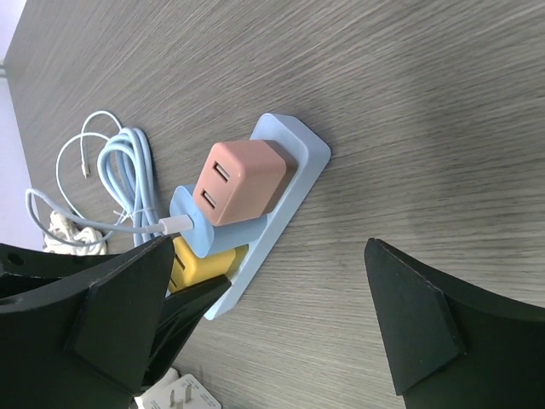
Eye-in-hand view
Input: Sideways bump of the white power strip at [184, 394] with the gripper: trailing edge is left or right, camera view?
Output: right
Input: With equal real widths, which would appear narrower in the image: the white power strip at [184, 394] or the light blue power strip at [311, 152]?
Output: the white power strip
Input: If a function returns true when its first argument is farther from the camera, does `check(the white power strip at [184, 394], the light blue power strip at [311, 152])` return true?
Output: yes
